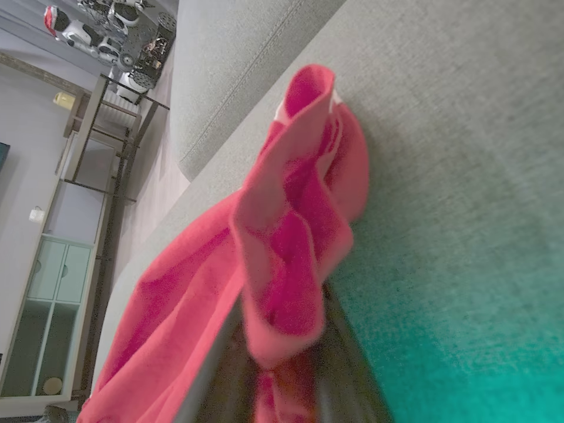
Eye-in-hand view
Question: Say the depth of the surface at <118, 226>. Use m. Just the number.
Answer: 2.40

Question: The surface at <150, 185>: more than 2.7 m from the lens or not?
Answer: Nope

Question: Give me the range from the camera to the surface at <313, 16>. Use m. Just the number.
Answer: 0.33

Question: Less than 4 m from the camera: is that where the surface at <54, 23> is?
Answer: Yep

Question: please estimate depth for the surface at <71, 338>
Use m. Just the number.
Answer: 1.72

